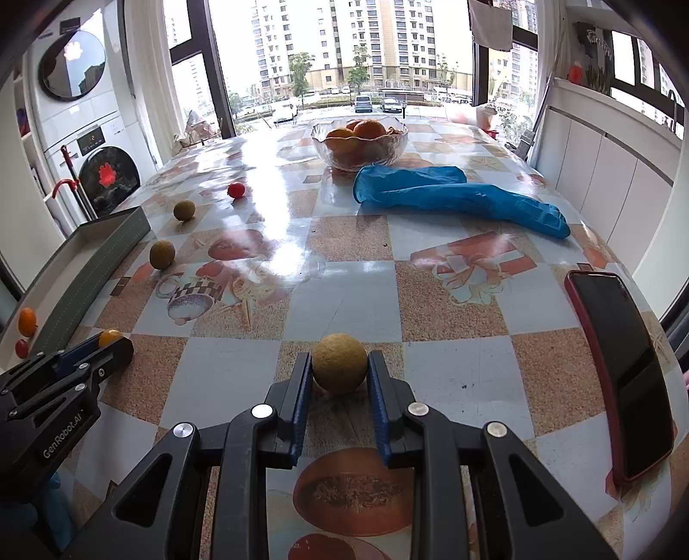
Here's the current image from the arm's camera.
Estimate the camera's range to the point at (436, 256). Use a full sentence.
The depth of the point at (436, 256) is 18.1cm.
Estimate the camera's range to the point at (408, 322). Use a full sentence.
The depth of the point at (408, 322) is 14.8cm.
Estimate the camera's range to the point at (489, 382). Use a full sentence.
The depth of the point at (489, 382) is 11.5cm.
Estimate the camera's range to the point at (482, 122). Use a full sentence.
The depth of the point at (482, 122) is 109.5cm.
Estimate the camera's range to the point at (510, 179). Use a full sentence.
The depth of the point at (510, 179) is 27.0cm.
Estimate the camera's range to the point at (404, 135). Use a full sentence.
The depth of the point at (404, 135) is 26.8cm.
